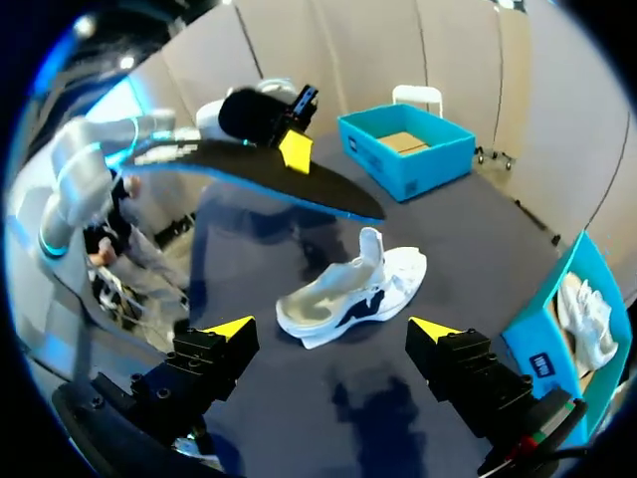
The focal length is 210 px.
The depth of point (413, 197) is 535 mm.
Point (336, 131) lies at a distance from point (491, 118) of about 1874 mm.
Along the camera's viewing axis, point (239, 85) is 1112 mm out.
